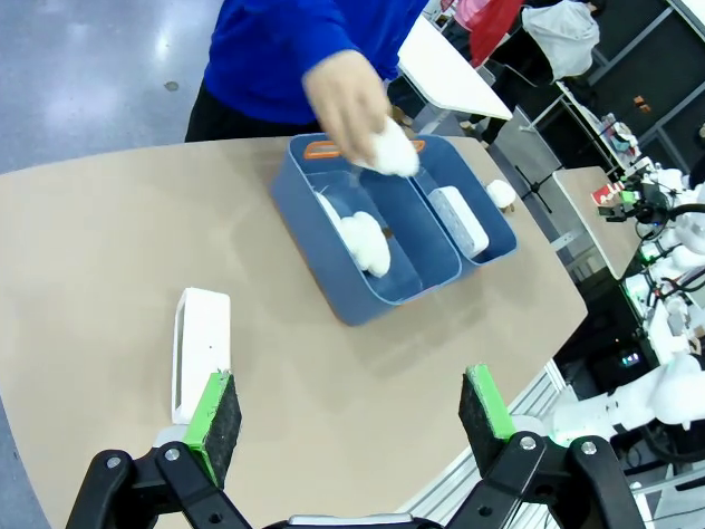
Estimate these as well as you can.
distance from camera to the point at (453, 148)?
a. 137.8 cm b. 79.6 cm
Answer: b
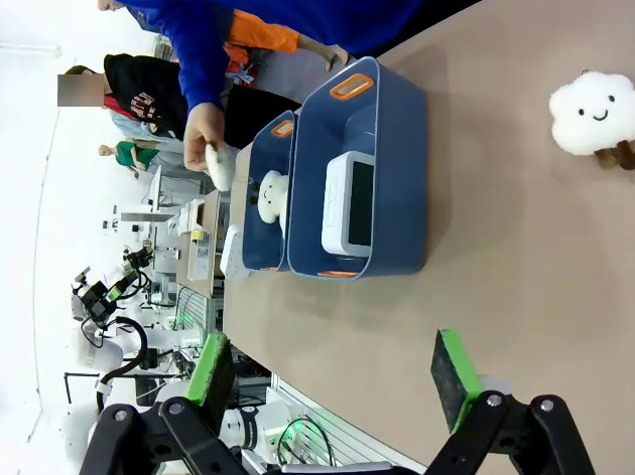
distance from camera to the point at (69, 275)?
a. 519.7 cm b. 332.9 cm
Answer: b
